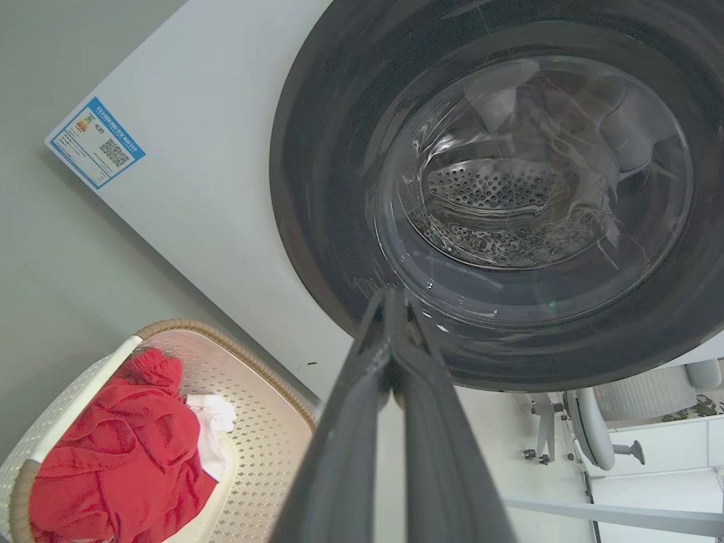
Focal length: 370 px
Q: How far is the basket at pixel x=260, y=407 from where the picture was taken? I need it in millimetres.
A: 480 mm
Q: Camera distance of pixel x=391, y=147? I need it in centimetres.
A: 37.1 cm
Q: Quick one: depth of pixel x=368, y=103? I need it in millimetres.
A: 334 mm
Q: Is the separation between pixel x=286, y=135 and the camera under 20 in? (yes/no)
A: yes
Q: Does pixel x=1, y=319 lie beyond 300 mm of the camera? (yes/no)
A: yes
